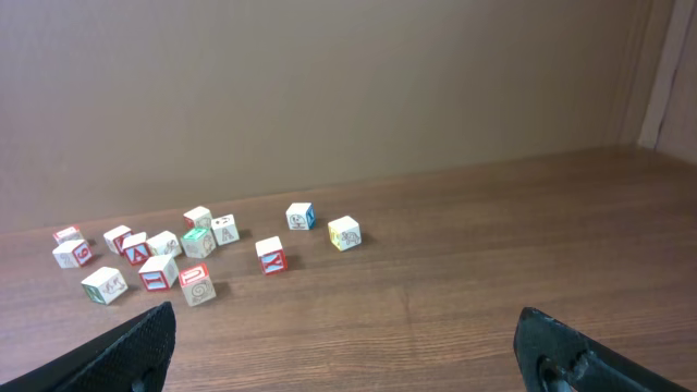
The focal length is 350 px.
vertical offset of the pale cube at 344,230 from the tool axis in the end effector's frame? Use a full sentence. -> The gripper's vertical error to the pale cube at 344,230, expressed in its own frame, is 6.1 inches down.
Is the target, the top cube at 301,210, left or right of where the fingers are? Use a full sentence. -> With the gripper as reference, the top cube at 301,210 sits to the left.
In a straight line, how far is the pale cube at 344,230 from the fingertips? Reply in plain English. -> Distance from the fingertips to the pale cube at 344,230: 13.9 inches.
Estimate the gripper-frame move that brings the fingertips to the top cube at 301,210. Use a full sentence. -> Measured from the fingertips in the gripper frame, the top cube at 301,210 lies 2.6 inches left, 6.3 inches down and 14.9 inches forward.
